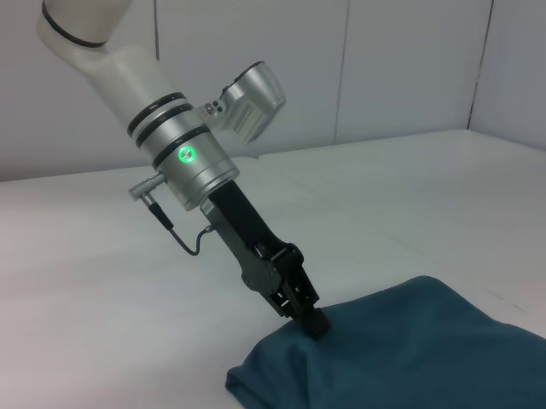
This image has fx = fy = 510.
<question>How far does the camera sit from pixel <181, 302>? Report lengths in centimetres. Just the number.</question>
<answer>52.2</answer>
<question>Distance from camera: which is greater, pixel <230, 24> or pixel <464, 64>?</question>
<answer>pixel <464, 64></answer>
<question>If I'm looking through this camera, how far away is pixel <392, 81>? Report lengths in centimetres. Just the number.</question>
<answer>111.4</answer>
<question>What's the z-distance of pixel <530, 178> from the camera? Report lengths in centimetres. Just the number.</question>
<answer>95.8</answer>
